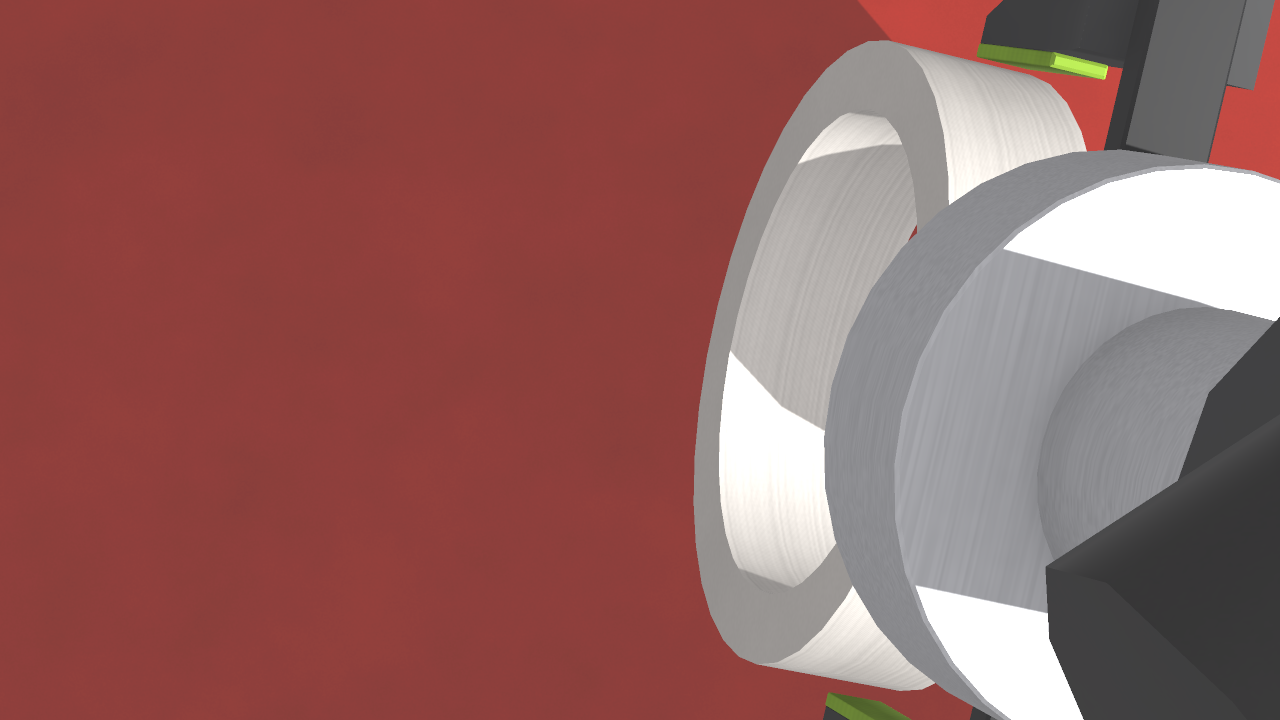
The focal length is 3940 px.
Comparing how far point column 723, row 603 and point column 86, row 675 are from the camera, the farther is point column 86, row 675.
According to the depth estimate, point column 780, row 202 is 2.1 ft from the camera.
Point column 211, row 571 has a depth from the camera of 4.9 ft.
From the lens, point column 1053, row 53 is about 1.8 ft away.
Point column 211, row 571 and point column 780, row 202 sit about 2.9 ft from each other.
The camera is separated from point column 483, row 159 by 5.0 ft.
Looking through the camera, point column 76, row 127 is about 5.0 ft away.
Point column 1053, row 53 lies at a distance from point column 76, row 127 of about 3.3 ft.
